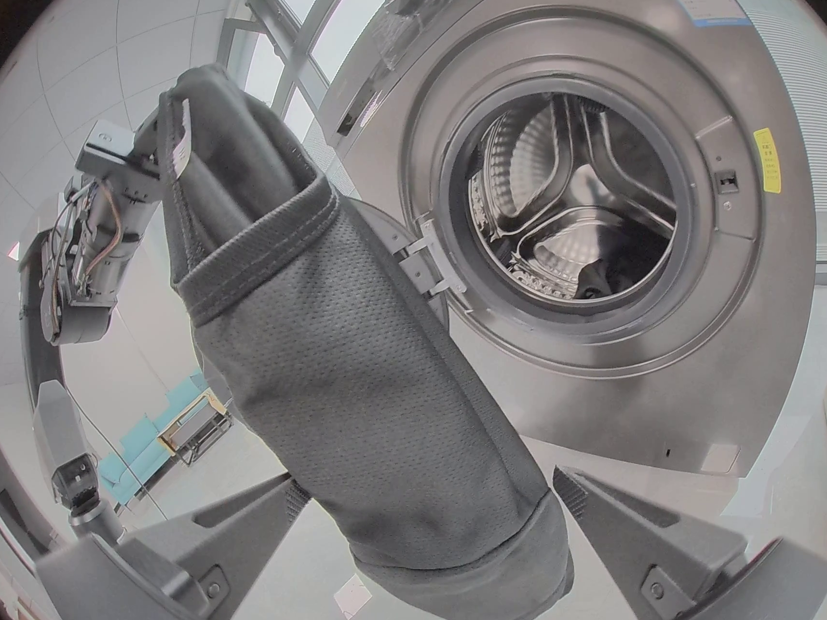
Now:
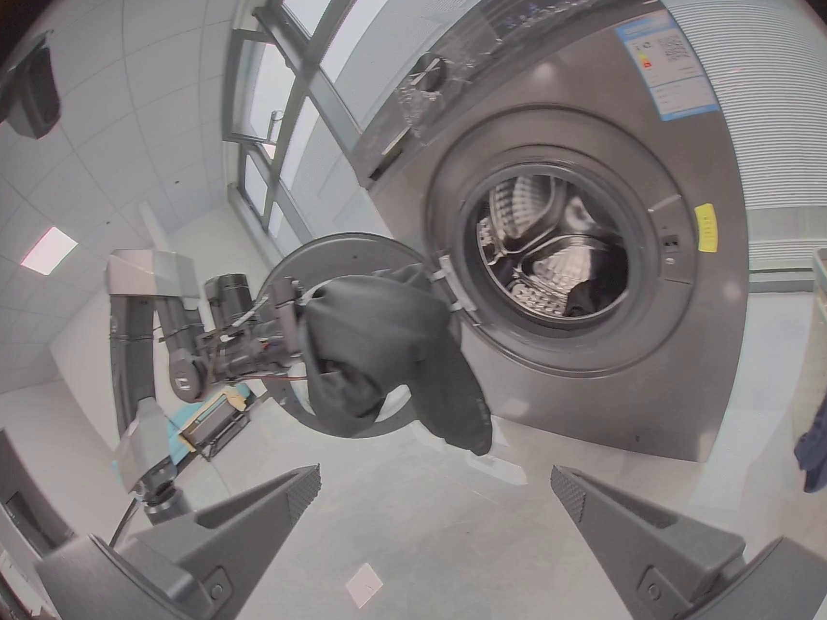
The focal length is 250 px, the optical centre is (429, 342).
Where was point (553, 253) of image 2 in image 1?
[558, 232]
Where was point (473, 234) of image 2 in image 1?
[462, 193]
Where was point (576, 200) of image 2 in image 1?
[585, 167]
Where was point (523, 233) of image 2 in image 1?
[521, 210]
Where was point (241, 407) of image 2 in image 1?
[222, 410]
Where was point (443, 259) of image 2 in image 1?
[426, 226]
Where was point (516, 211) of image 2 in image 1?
[513, 181]
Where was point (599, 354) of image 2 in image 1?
[629, 343]
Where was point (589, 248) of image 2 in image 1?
[601, 223]
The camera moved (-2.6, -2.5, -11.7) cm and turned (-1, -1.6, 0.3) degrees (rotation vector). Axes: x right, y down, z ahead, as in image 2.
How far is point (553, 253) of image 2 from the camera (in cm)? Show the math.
In image 1: (558, 232)
Lens distortion: too large to triangulate
Depth by eye ≈ 61.0 cm
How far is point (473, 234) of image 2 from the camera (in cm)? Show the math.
In image 1: (462, 193)
Lens distortion: too large to triangulate
Depth by eye ≈ 44.5 cm
